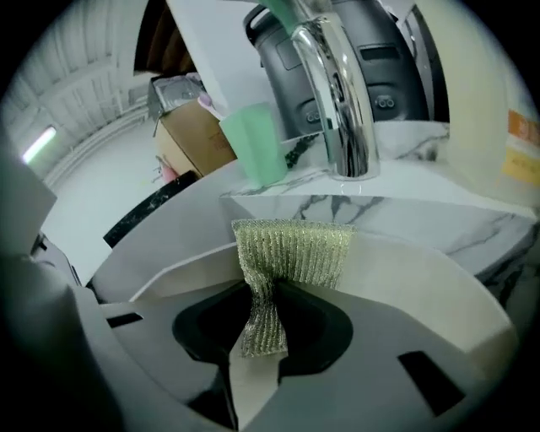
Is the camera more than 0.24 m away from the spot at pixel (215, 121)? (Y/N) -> Y.
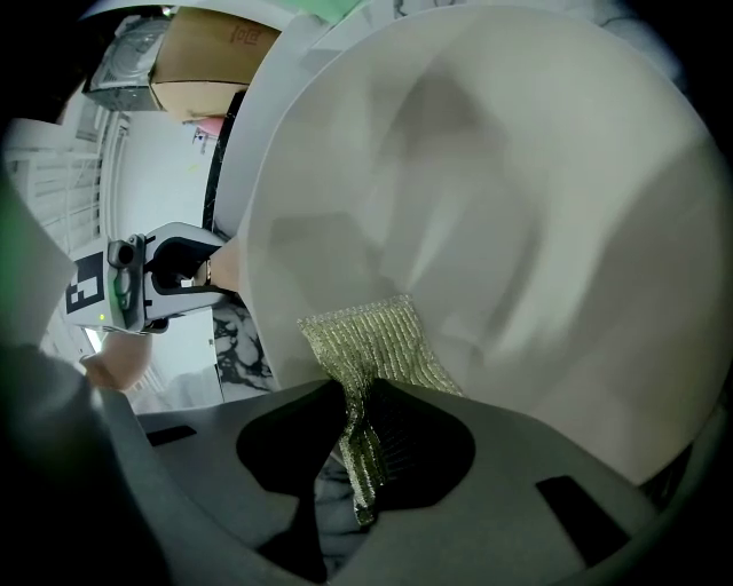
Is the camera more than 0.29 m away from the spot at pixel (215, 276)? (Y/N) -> N.
